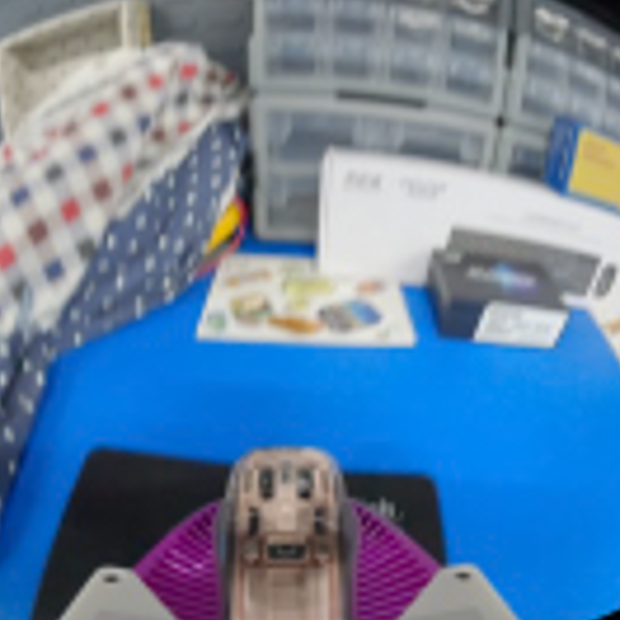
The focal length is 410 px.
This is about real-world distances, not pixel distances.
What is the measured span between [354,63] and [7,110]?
53.9 cm

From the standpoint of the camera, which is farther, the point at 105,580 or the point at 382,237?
the point at 382,237

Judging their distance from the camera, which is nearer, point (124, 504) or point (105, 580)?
point (105, 580)

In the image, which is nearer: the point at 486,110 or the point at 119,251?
the point at 119,251

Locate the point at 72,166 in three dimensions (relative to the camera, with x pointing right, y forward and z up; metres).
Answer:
(-0.210, 0.310, 0.135)

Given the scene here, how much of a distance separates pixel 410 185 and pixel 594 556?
386 mm

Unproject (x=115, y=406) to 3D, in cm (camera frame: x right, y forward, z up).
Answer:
(-16.4, 31.3, -7.9)

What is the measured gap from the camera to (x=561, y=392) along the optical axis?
1.146 feet

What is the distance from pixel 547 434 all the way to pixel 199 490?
29.3 cm

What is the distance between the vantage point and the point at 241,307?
0.424 m

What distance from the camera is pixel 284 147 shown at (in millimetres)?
451

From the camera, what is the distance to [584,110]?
37.8 cm

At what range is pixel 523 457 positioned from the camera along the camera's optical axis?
0.290 metres

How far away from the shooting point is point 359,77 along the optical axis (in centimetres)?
40.3

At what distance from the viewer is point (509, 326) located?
386 millimetres

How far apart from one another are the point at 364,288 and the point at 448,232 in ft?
0.377

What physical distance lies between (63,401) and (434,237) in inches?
16.12

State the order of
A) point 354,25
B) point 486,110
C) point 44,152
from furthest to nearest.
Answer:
point 486,110, point 354,25, point 44,152

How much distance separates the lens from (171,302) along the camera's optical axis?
42.9 cm

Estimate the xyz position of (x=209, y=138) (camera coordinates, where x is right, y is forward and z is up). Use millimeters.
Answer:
(-108, 421, 193)

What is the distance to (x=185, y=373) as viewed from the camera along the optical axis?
34.9 cm

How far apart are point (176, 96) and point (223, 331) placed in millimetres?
288

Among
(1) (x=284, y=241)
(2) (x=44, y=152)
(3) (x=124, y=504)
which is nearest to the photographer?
(3) (x=124, y=504)
